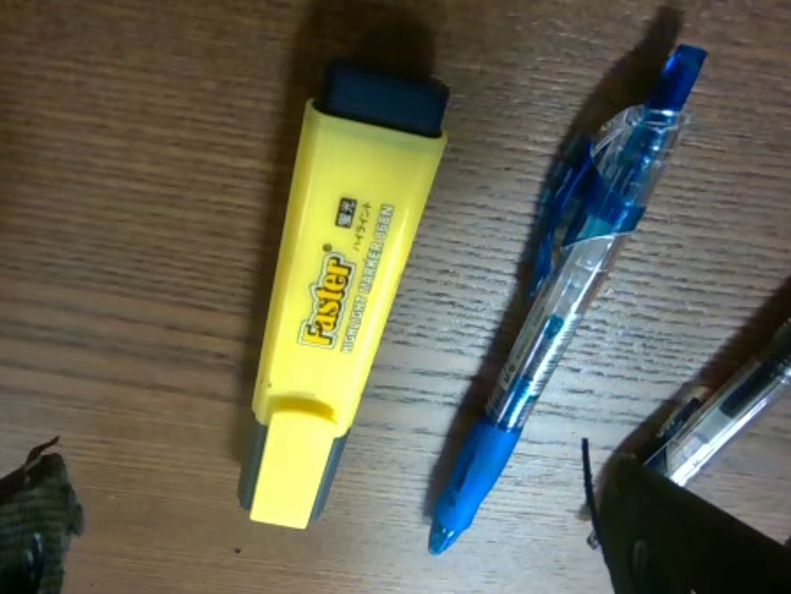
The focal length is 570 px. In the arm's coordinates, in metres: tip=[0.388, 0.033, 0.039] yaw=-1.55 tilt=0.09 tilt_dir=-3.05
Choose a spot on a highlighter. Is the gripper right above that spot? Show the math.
Highlighter: pixel (344, 286)
Going straight down, the gripper lands at: (337, 357)
Error right in the image ≈ 0.001 m
Error up in the image ≈ 0.018 m
Image right, in the arm's axes = (cos(yaw), sin(yaw)) = (cos(-1.55), sin(-1.55)) = (0.021, -1.000)
Image up, in the arm's axes = (-sin(yaw), cos(yaw)) = (1.000, 0.021)
Move = error right × image right + error up × image up = 0.001 × (0.021, -1.000) + 0.018 × (1.000, 0.021) = (0.018, -0.001) m
Target = tip + move = (0.388, 0.033) + (0.018, -0.001) = (0.406, 0.032) m
Length of the move = √(0.018² + (-0.001)²) = 0.018 m
Lined up (within 0.02 m)? 0.018 < 0.02, so yes
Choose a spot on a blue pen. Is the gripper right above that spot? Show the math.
Blue pen: pixel (554, 312)
Going straight down, the gripper lands at: (337, 357)
Error right in the image ≈ 0.047 m
Error up in the image ≈ 0.009 m
Image right, in the arm's axes = (cos(yaw), sin(yaw)) = (cos(-1.55), sin(-1.55)) = (0.021, -1.000)
Image up, in the arm's axes = (-sin(yaw), cos(yaw)) = (1.000, 0.021)
Move = error right × image right + error up × image up = 0.047 × (0.021, -1.000) + 0.009 × (1.000, 0.021) = (0.010, -0.047) m
Target = tip + move = (0.388, 0.033) + (0.010, -0.047) = (0.398, -0.014) m
Length of the move = √(0.010² + (-0.047)²) = 0.048 m
Lined up (within 0.02 m)? 0.048 ≥ 0.02, so no
